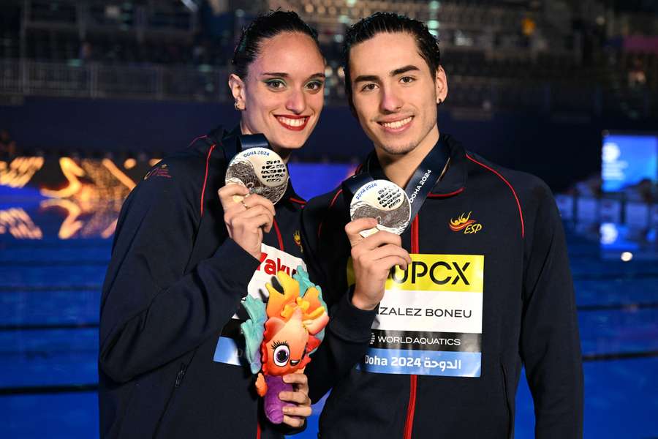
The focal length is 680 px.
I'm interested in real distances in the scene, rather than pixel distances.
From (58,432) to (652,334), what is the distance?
395 centimetres

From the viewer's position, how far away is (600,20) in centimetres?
1977

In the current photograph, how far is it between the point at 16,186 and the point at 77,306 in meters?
9.06

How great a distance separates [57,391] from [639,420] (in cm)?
293

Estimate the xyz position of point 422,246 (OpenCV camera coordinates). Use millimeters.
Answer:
(215, 61, 1555)

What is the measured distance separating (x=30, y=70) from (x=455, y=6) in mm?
11106

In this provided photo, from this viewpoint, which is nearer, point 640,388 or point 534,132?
point 640,388

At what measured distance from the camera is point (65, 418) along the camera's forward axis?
10.4 ft

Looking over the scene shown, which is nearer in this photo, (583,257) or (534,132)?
(583,257)

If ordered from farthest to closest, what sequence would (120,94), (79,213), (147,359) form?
(120,94), (79,213), (147,359)

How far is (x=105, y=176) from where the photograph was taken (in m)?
13.6

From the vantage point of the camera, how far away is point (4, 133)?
44.6 ft

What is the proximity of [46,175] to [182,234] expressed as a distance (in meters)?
13.2

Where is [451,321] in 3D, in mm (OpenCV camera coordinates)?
(276, 230, 1523)

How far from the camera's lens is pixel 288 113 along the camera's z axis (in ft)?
5.41

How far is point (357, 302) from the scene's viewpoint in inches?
55.0

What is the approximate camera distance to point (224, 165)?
1545 millimetres

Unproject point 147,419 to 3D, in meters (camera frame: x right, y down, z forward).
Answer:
(-0.37, 0.41, 1.39)

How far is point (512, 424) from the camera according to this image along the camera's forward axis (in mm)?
1526

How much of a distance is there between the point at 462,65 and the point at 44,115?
9.93m

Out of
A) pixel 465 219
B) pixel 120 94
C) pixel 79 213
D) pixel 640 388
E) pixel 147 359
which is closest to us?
pixel 147 359

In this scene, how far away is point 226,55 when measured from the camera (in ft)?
52.1
